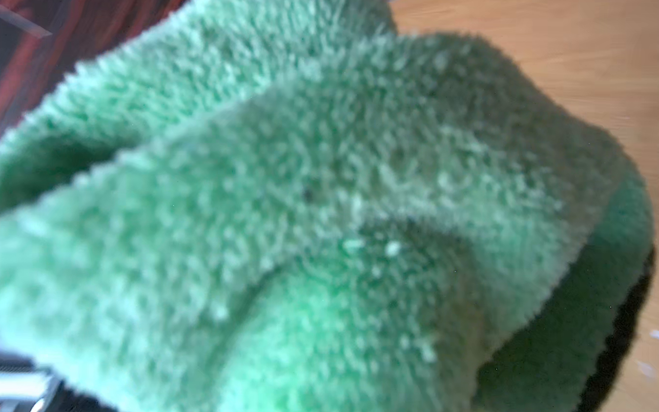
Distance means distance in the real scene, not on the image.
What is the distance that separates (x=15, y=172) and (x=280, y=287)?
4.5 centimetres

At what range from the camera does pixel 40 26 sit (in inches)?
21.67

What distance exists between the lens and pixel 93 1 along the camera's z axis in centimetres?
57.7

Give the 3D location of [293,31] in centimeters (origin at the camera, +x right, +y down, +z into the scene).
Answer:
(-0.6, -2.5, 5.0)

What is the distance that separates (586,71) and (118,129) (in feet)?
1.417

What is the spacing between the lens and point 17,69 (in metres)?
0.552

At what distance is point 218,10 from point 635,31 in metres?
0.433

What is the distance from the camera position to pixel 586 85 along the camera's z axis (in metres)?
0.328

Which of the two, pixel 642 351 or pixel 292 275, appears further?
pixel 642 351

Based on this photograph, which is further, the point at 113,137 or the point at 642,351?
the point at 642,351

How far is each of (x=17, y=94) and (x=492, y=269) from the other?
30.86 inches

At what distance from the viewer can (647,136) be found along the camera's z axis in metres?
0.277

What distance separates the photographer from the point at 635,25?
31.1 cm

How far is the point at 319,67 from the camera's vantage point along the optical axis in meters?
0.046

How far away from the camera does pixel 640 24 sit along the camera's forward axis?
0.308m

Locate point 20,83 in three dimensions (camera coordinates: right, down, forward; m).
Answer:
(-0.534, -0.198, 0.559)
